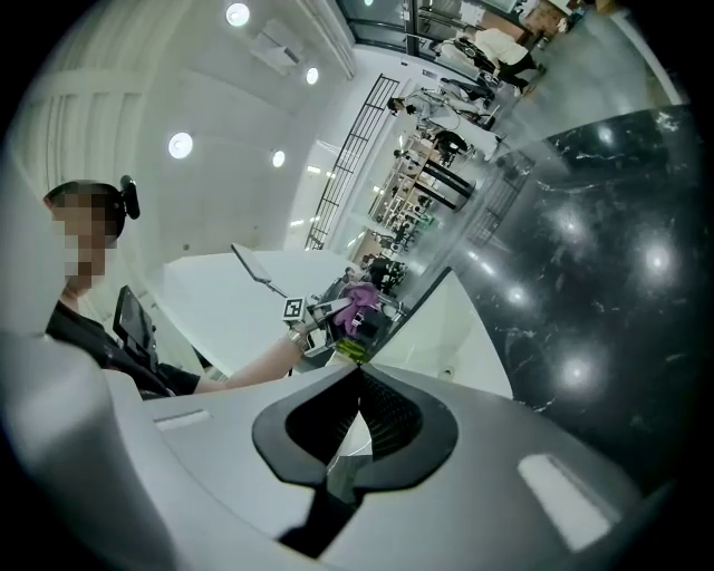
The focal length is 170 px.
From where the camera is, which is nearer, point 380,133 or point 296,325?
point 296,325

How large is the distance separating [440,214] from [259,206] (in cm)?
536.0

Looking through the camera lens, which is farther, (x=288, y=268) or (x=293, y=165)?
(x=293, y=165)

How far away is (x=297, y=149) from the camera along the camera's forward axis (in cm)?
456.7

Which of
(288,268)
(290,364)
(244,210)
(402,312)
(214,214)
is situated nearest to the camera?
(290,364)

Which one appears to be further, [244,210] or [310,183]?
[310,183]

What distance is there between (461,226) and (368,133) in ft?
16.16

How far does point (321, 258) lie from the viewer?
161.69 inches

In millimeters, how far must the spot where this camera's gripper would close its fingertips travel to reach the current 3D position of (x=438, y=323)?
344

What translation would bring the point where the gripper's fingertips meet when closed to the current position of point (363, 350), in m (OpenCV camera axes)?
(0.024, 0.210, 0.489)

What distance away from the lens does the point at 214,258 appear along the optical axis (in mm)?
2490

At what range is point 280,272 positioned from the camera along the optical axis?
286.3cm

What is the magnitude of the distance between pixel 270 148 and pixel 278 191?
1.48 meters

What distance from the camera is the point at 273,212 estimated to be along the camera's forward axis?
5520 mm

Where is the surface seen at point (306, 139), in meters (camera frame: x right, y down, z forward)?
(-1.756, -4.706, 4.551)

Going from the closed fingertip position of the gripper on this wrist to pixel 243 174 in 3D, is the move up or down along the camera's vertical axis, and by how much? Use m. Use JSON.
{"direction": "up", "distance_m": 3.024}

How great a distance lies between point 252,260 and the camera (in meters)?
1.31

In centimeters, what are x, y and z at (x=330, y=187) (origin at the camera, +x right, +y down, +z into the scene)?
(-100.1, -332.1, 558.2)

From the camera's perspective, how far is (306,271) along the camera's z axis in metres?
3.24

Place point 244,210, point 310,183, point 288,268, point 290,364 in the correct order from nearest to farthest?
1. point 290,364
2. point 288,268
3. point 244,210
4. point 310,183

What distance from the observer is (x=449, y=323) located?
366mm

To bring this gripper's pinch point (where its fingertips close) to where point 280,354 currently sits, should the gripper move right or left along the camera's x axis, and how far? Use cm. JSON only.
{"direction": "left", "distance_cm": 18.3}

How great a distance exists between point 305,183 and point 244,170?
2280 mm

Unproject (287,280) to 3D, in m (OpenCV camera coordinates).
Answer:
(-1.213, 0.008, 2.735)

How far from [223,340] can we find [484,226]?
218.6 cm

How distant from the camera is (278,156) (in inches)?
164.96

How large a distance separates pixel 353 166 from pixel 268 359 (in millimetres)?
6144
